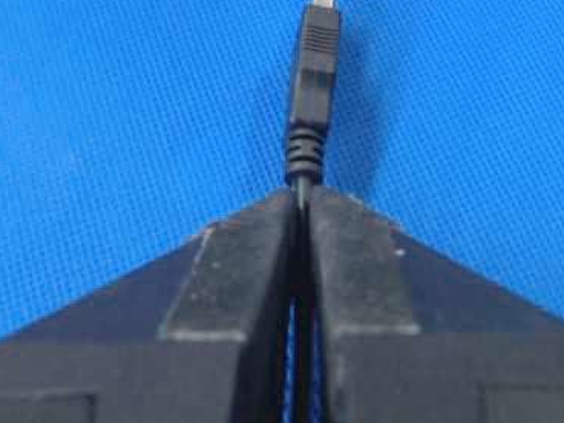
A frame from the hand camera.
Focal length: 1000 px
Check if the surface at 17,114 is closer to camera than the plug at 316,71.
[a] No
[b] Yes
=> a
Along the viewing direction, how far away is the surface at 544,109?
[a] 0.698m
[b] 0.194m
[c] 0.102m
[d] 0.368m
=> b
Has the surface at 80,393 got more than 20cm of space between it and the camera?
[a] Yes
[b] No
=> b
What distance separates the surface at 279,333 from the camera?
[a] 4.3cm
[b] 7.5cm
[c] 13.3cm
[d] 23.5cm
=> c
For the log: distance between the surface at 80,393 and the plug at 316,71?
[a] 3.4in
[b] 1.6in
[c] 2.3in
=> a
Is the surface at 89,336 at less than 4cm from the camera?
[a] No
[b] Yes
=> a
